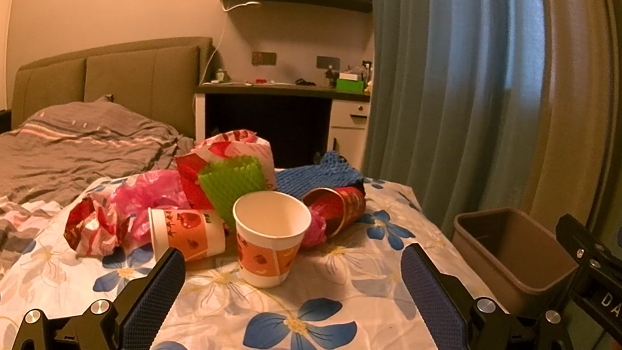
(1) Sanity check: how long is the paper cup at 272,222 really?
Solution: 3.7 in.
